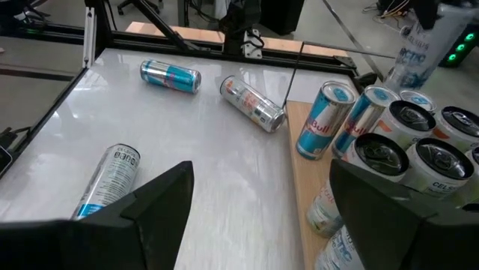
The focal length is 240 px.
Which direction, right or left as seen by the camera, moves the white can seen at (x=456, y=130) horizontally farther from the silver can seen at (x=263, y=112)?
Answer: Right
If a vertical crop line were drawn between the silver can seen at (x=263, y=112) and the white can seen at (x=456, y=130), which side, right or left, should you keep to retain the white can seen at (x=456, y=130)?
Answer: Right
Suppose the silver can seen at (x=263, y=112) and the white can seen at (x=456, y=130) traded spots. Would the silver can seen at (x=263, y=112) then be farther from the camera than the white can seen at (x=456, y=130)?
Answer: No
